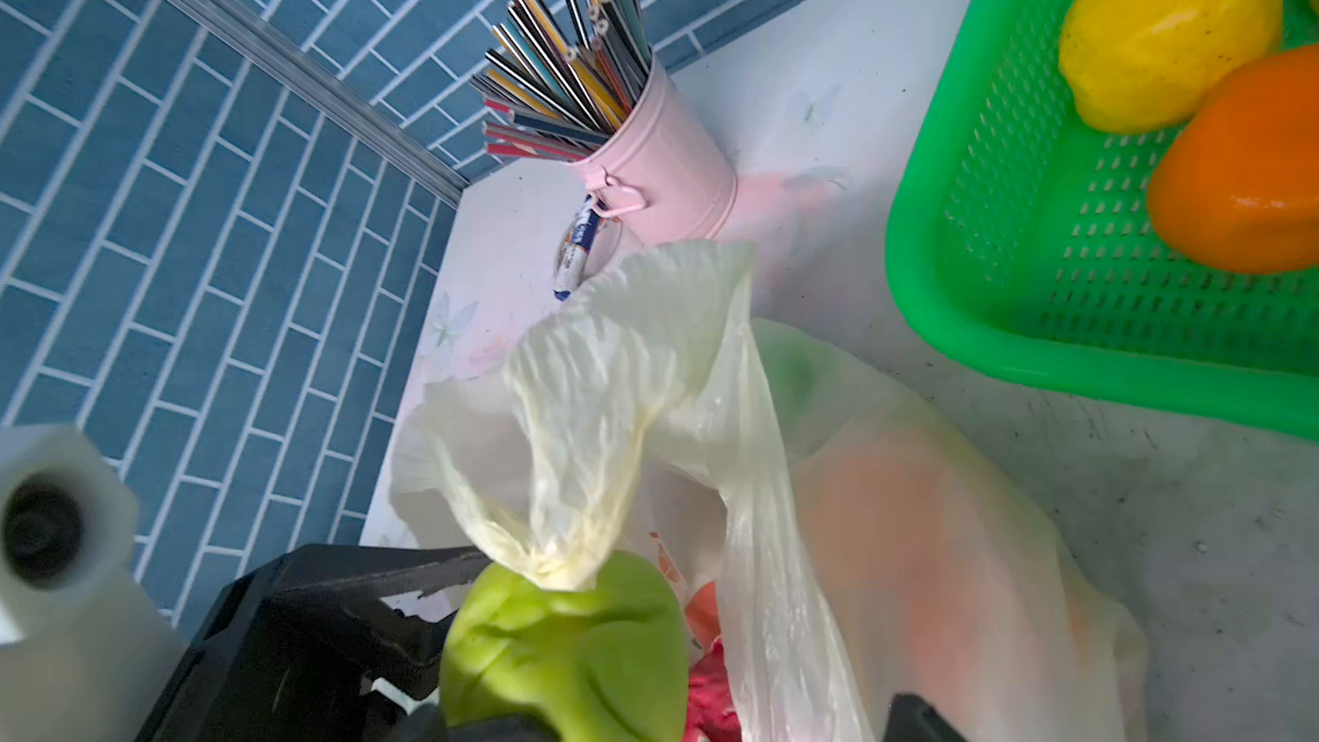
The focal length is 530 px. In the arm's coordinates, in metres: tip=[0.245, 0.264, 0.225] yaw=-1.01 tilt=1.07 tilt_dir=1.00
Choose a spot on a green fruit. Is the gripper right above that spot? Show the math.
Green fruit: at (570, 681)
Where the gripper would land: (771, 717)
Gap right in the picture ≈ -0.028 m
Gap up in the picture ≈ 0.007 m
Picture right, in the arm's axes = (cos(yaw), sin(yaw)) = (cos(-1.01), sin(-1.01)) = (0.532, -0.847)
Picture up, in the arm's axes = (-sin(yaw), cos(yaw)) = (0.847, 0.532)
Move = gap right * picture right + gap up * picture up = -0.028 * (0.532, -0.847) + 0.007 * (0.847, 0.532) = (-0.009, 0.027) m
Target = tip + move = (0.245, 0.264) + (-0.009, 0.027) = (0.236, 0.291) m
Length of the move = sqrt((-0.009)^2 + 0.027^2) = 0.028 m
Lined up (within 0.02 m)? 0.028 >= 0.02, so no
